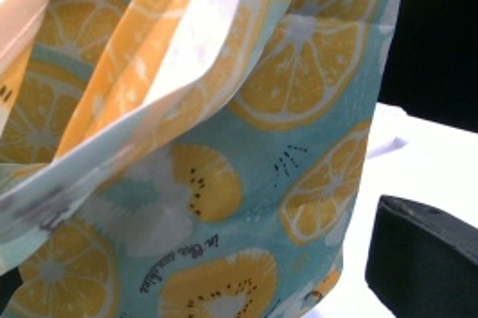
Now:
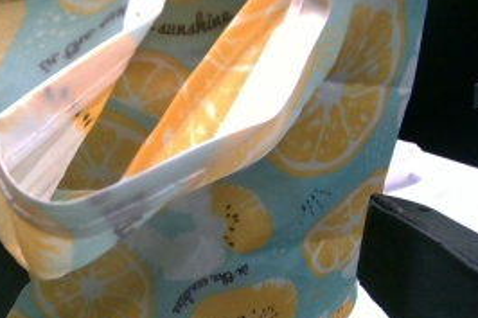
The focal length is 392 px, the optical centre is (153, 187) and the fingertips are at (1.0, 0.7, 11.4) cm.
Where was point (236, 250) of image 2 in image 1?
[203, 219]
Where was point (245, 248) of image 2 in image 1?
[213, 217]
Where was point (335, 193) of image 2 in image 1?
[312, 149]
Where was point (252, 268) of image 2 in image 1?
[223, 239]
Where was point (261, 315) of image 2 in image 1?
[237, 290]
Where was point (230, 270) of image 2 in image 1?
[199, 242]
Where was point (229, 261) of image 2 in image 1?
[196, 232]
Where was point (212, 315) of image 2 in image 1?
[184, 293]
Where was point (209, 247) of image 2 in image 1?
[174, 217]
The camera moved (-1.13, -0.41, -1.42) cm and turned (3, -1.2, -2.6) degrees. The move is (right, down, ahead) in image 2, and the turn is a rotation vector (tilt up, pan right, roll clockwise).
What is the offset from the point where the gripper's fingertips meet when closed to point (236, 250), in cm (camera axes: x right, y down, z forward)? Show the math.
Match in image 1: (203, 219)
Lens distortion: small
With the camera's turn undone = (203, 219) rotated by (-3, 1.2, 2.6) degrees = (210, 242)
Shift in x = 210 − 236 = -26 px
Pixels from centre = 210 − 153 = 57 px
Depth = (focal length × move right − pixels from centre × move ahead) ÷ shift = (392 × (-1.13) − 57 × (-1.42)) ÷ (-26) = (-442.96 − (-80.94)) ÷ (-26) = -362.02 ÷ (-26) = 13.9 cm
Right of the camera = (x − centre x) × depth ÷ focal length = (236 − 153) × 13.9 ÷ 392 = 2.9 cm
Down from the camera = (y − centre y) × depth ÷ focal length = (250 − 187) × 13.9 ÷ 392 = 2.2 cm
From the fingertips = (right, down, depth) − fingertips = (2.9, 2.2, 13.9) − (1.0, 0.7, 11.4) = (1.9, 1.5, 2.5) cm
Between the fingers? no
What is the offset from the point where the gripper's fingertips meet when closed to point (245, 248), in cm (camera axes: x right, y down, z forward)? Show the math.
Match in image 1: (213, 217)
Lens distortion: small
With the camera's turn undone = (213, 217) rotated by (-3, 1.2, 2.6) degrees = (220, 241)
Shift in x = 220 − 245 = -25 px
Pixels from centre = 220 − 153 = 67 px
Depth = (focal length × move right − pixels from centre × move ahead) ÷ shift = (392 × (-1.13) − 67 × (-1.42)) ÷ (-25) = (-442.96 − (-95.14)) ÷ (-25) = -347.82 ÷ (-25) = 13.9 cm
Right of the camera = (x − centre x) × depth ÷ focal length = (245 − 153) × 13.9 ÷ 392 = 3.3 cm
Down from the camera = (y − centre y) × depth ÷ focal length = (248 − 187) × 13.9 ÷ 392 = 2.2 cm
From the fingertips = (right, down, depth) − fingertips = (3.3, 2.2, 13.9) − (1.0, 0.7, 11.4) = (2.3, 1.5, 2.5) cm
Between the fingers? no
